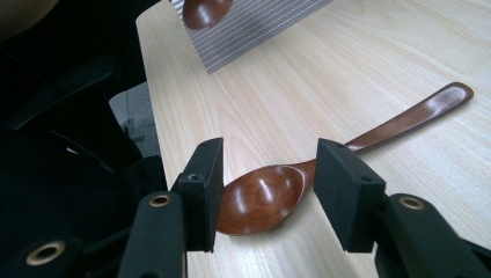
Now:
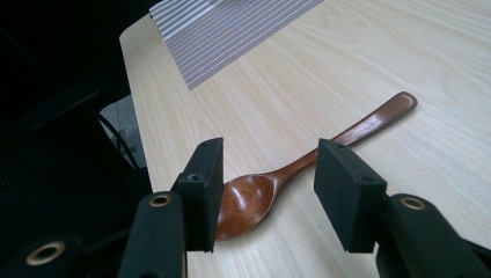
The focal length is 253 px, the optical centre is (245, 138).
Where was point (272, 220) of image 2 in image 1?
[301, 216]
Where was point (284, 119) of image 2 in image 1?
[314, 108]
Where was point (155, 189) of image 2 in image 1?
[169, 177]
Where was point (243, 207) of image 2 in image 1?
[268, 200]
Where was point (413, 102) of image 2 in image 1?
[468, 94]
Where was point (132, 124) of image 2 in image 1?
[141, 114]
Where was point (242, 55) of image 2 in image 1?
[267, 40]
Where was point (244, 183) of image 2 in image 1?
[269, 174]
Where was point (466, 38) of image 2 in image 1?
out of view
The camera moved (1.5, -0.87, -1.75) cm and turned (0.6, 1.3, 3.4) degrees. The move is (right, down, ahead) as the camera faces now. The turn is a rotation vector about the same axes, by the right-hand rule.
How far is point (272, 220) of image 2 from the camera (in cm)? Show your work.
Same point in image 1: (301, 216)
Lens distortion: small
Without the rotation = (301, 216) rotated by (-0.6, -1.3, -3.4) degrees = (300, 215)
Parallax in x = 300 - 272 = 28 px
Pixels from centre = 300 - 245 = 55 px
Depth = (focal length * move right - pixels from centre * move ahead) / parallax = (253 * 1.5 - 55 * (-1.75)) / 28 = (379.5 - (-96.25)) / 28 = 475.75 / 28 = 17.0 cm
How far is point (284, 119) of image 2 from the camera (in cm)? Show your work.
Same point in image 1: (314, 108)
Lens distortion: small
Without the rotation = (314, 108) rotated by (-0.6, -1.3, -3.4) degrees = (306, 107)
Parallax in x = 306 - 284 = 22 px
Pixels from centre = 306 - 245 = 61 px
Depth = (focal length * move right - pixels from centre * move ahead) / parallax = (253 * 1.5 - 61 * (-1.75)) / 22 = (379.5 - (-106.75)) / 22 = 486.25 / 22 = 22.1 cm
